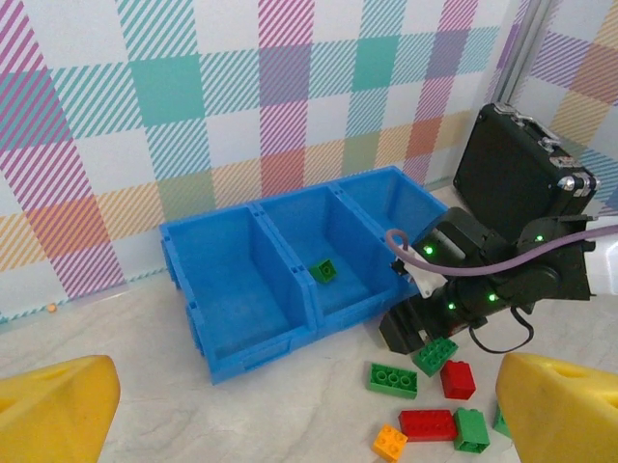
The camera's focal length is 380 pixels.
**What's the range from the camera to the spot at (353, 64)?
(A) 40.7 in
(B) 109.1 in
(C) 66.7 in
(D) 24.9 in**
D

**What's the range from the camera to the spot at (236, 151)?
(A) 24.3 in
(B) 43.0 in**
A

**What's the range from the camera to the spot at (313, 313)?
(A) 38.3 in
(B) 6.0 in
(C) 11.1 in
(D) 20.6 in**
D

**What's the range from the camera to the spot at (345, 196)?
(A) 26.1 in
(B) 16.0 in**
A

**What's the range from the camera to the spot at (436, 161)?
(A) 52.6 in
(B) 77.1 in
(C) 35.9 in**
C

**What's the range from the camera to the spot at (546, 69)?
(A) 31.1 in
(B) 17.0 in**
A

